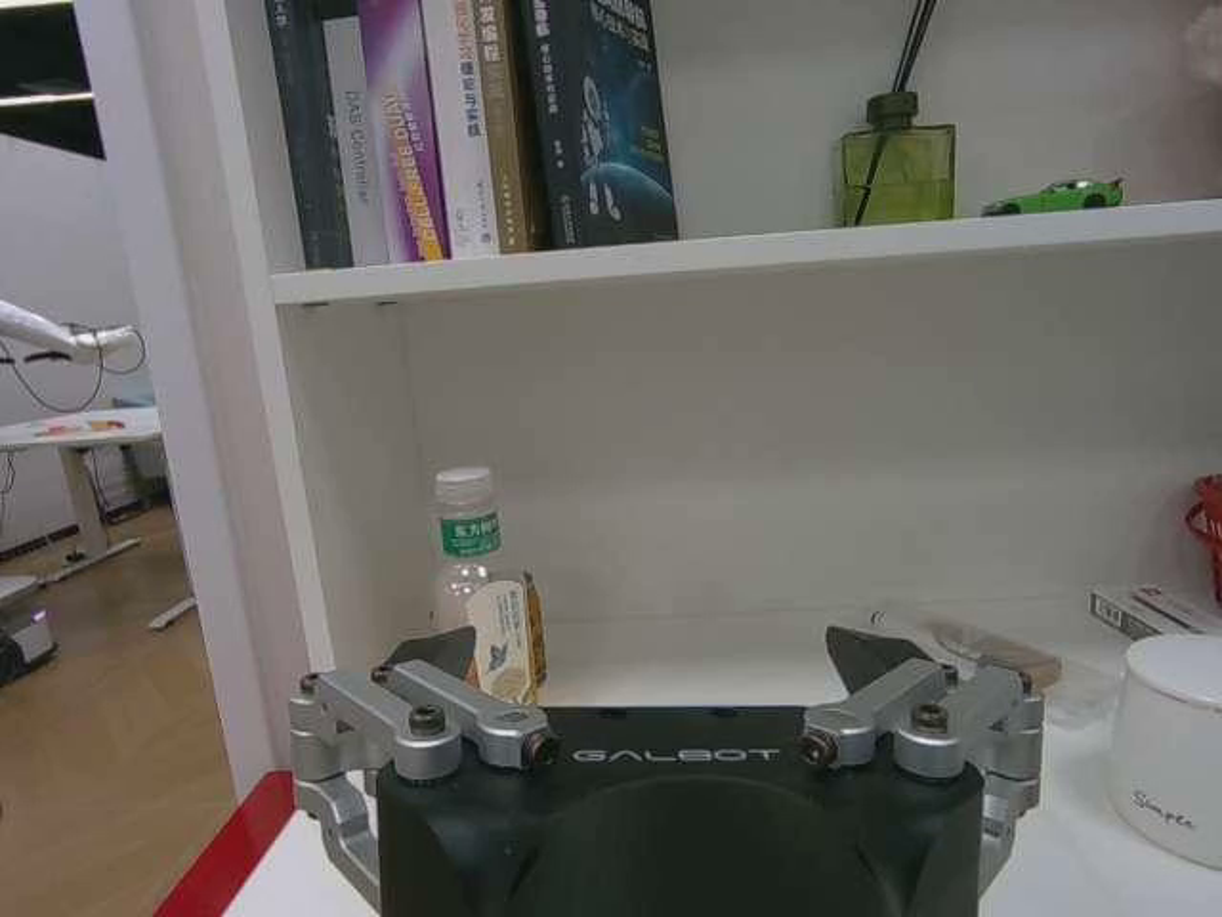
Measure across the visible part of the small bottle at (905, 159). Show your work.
Real size: about 9.0 cm
Opposite edges: (841, 159), (953, 159)
Size in pixels = 953 - 841 = 112 px
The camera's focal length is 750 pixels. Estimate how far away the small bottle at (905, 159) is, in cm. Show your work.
Distance from the camera = focal length * real size / size in pixels = 750 * 9.0 / 112 = 60.3 cm
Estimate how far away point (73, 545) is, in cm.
390.4
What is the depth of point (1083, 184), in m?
0.489
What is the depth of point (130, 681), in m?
2.401
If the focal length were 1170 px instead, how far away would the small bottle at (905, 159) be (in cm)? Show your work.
Distance from the camera = focal length * real size / size in pixels = 1170 * 9.0 / 112 = 94.0 cm
